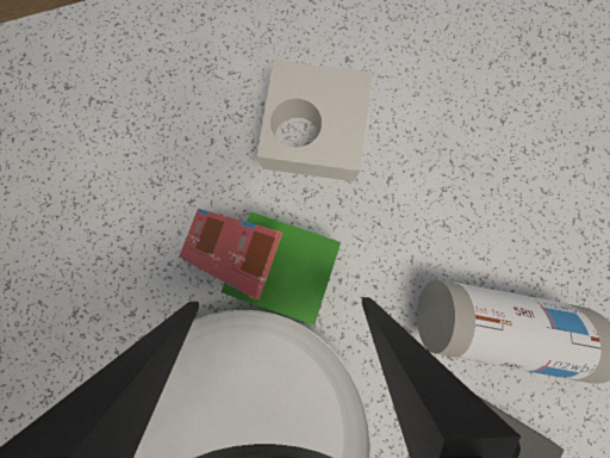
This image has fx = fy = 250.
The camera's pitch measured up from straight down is 6 deg.
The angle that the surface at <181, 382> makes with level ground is 0 deg.
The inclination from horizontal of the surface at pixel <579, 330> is 23 deg.
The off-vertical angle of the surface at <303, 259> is 90 deg.
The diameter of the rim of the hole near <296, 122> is 48 mm.
